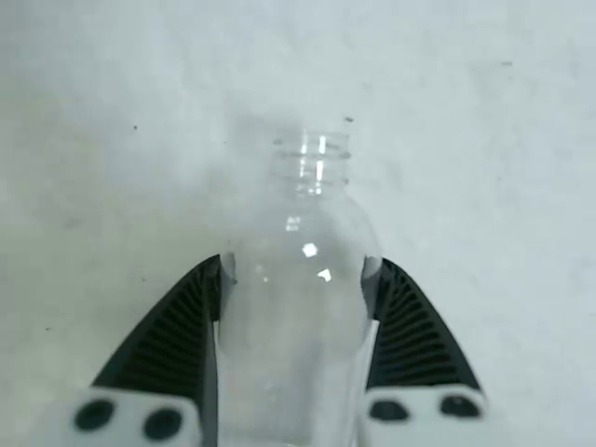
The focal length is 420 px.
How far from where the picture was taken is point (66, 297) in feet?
0.46

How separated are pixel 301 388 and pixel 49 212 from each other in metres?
0.10

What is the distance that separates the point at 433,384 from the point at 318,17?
3.88 inches

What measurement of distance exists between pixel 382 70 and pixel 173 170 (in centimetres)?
6.9

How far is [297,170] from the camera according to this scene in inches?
4.95

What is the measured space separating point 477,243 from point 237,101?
87mm

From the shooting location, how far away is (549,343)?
0.475 feet

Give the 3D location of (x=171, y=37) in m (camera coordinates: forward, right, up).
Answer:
(0.121, -0.034, 0.051)

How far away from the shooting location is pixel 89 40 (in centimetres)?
12.1

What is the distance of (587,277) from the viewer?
0.14m

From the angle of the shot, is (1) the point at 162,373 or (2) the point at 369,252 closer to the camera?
(1) the point at 162,373

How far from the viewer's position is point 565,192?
5.20 inches

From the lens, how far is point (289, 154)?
4.97 inches

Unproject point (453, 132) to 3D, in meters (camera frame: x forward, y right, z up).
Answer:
(0.127, 0.048, 0.025)

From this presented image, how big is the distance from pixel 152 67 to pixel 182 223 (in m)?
0.05

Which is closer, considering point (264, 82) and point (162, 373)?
point (162, 373)

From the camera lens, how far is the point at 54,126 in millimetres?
126

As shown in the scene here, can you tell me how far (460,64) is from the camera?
0.12m

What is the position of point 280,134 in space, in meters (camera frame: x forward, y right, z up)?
(0.127, -0.004, 0.025)

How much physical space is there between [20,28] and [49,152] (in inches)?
1.38
